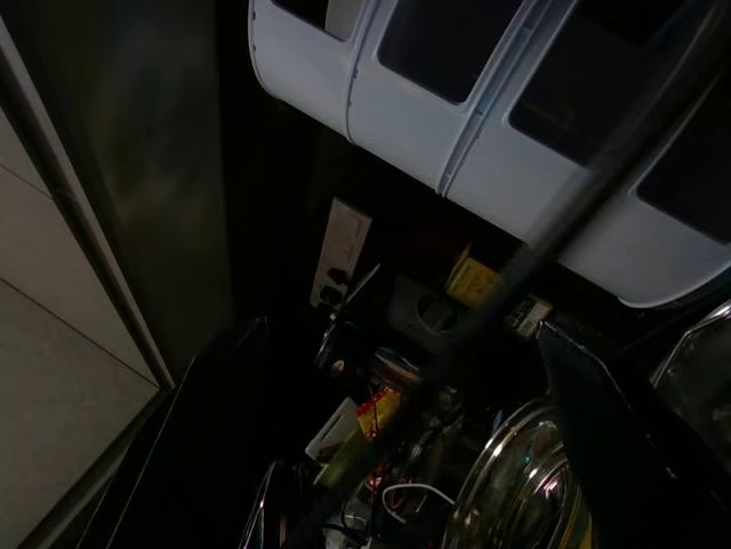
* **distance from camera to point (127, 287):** 24.8 in
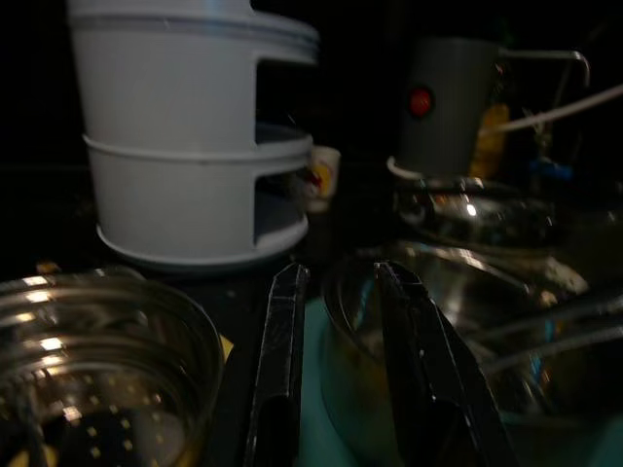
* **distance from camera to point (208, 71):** 12.4 in
